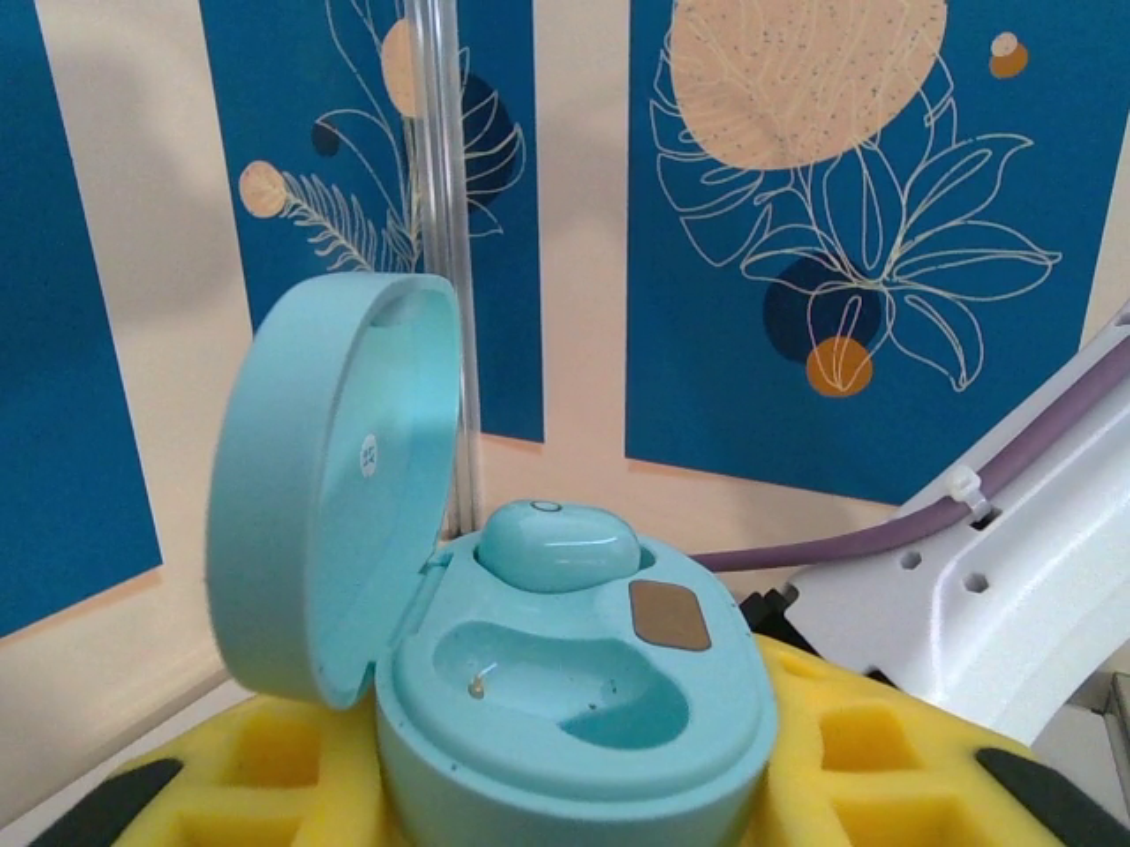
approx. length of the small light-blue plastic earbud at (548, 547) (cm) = 2.1
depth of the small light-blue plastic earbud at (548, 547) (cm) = 8.8
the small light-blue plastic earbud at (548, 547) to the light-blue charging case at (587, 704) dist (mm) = 21
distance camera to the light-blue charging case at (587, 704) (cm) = 7.3
